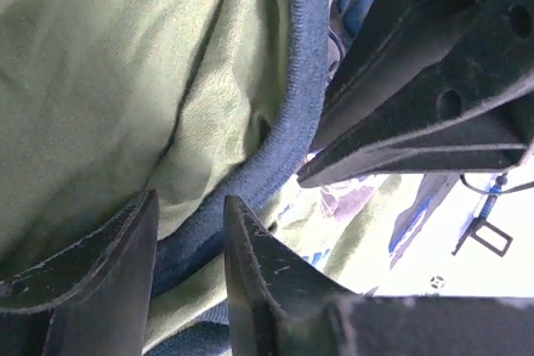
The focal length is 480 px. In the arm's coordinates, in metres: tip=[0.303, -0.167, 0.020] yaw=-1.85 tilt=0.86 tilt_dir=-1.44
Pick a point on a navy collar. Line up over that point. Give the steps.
Navy collar: at (197, 242)
Going straight down, the gripper lands at: (182, 200)
Offset right in the picture ~ 0.005 m
Offset up in the picture ~ -0.020 m
Picture right, in the arm's axes = (cos(yaw), sin(yaw)) = (cos(-1.85), sin(-1.85)) = (-0.276, -0.961)
Picture up, in the arm's axes = (-sin(yaw), cos(yaw)) = (0.961, -0.276)
Move = offset right * picture right + offset up * picture up = 0.005 * (-0.276, -0.961) + (-0.020) * (0.961, -0.276) = (-0.021, 0.001) m
Target = tip + move = (0.303, -0.167) + (-0.021, 0.001) = (0.282, -0.166) m
Length of the move = sqrt((-0.021)**2 + 0.001**2) = 0.021 m
Lined up before moving (within 0.02 m)? 0.021 >= 0.02, so no
